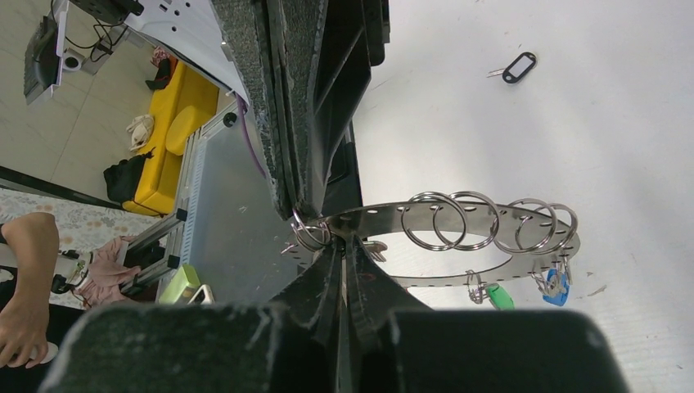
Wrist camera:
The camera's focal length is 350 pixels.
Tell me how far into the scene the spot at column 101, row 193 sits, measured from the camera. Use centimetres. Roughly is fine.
approx. 238 cm
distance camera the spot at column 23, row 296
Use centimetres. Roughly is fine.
approx. 79 cm
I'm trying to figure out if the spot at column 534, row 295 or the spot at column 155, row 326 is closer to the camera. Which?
the spot at column 155, row 326
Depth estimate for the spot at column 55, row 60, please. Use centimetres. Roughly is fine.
approx. 62 cm
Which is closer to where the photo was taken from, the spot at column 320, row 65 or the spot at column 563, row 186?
the spot at column 320, row 65
